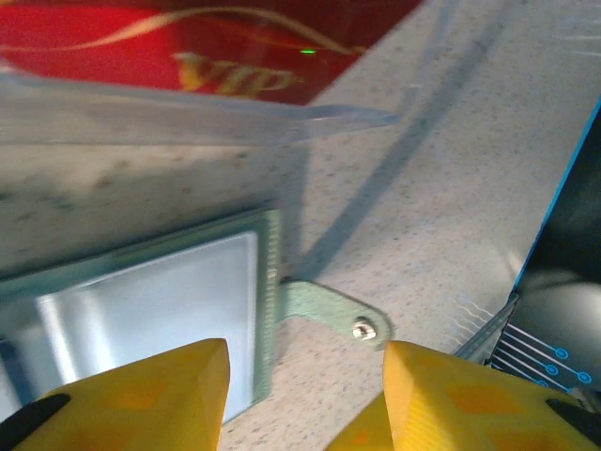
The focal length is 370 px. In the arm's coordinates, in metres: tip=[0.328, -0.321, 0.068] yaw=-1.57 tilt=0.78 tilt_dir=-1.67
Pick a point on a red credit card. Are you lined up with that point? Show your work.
Red credit card: at (188, 47)
Spot straight below the gripper: (211, 279)
Gap right in the image ~ -0.008 m
Gap up in the image ~ 0.071 m
Image right, in the arm's axes = (cos(yaw), sin(yaw)) = (cos(-1.57), sin(-1.57)) = (0.001, -1.000)
Image up, in the arm's axes = (-sin(yaw), cos(yaw)) = (1.000, 0.001)
Move = gap right * image right + gap up * image up = -0.008 * (0.001, -1.000) + 0.071 * (1.000, 0.001) = (0.071, 0.008) m
Target = tip + move = (0.328, -0.321) + (0.071, 0.008) = (0.399, -0.313) m
Distance to move = sqrt(0.071**2 + 0.008**2) = 0.071 m
Lined up (within 0.02 m)? 0.071 >= 0.02, so no
